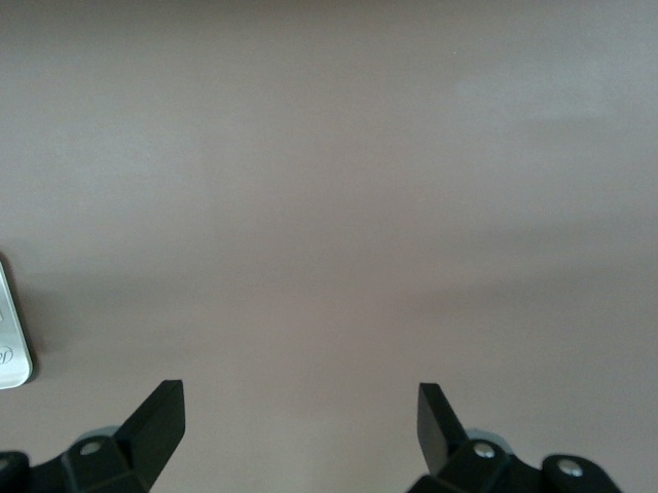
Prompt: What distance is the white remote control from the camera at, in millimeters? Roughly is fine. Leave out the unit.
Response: 596

